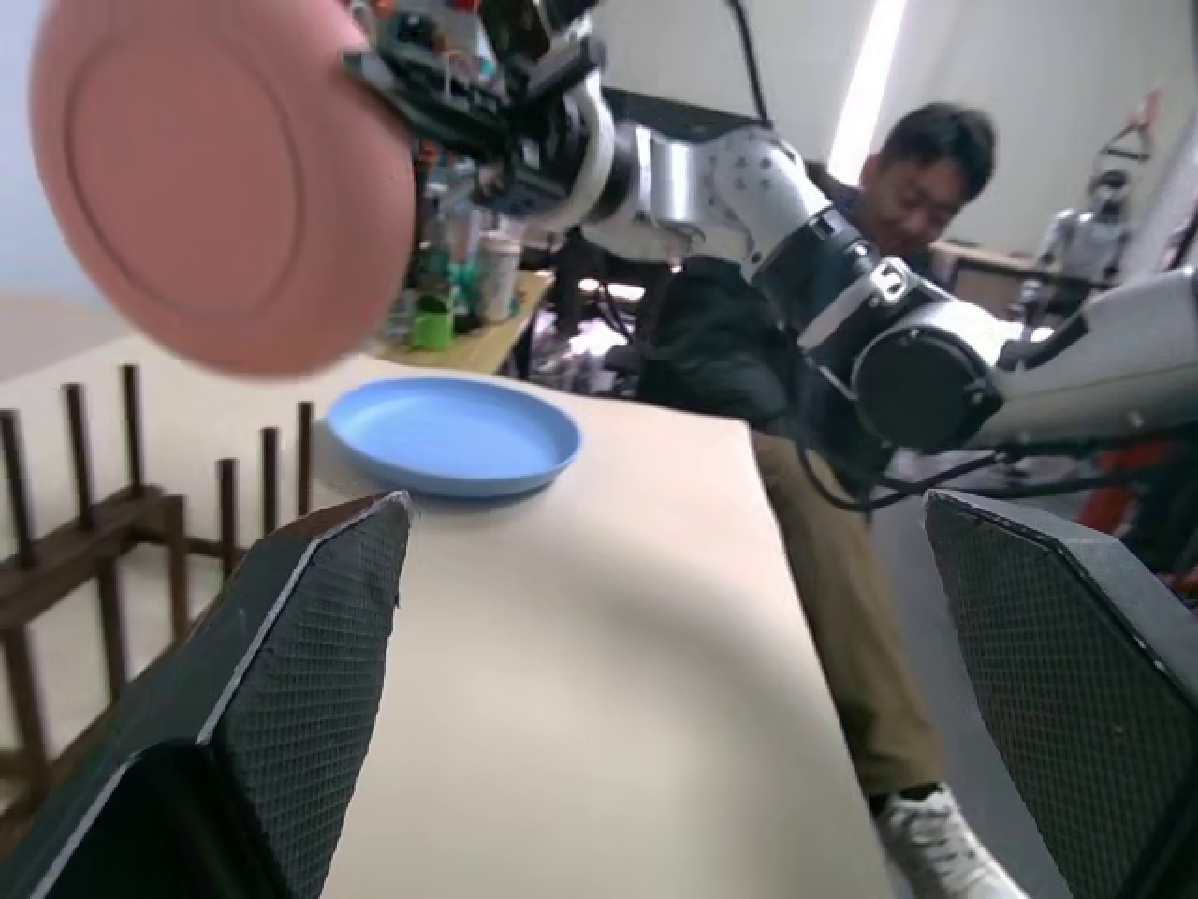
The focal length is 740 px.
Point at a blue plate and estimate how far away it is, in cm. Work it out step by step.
Pixel: (455, 439)
Edge pixels: (337, 438), (581, 438)
Span in the image = 581 - 337 = 244 px
True span ≈ 18.7 cm
Depth = focal length · true span / span in the image = 740 · 18.7 / 244 = 56.7 cm
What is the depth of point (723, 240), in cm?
41.5
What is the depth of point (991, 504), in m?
0.093
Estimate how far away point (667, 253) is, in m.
0.426
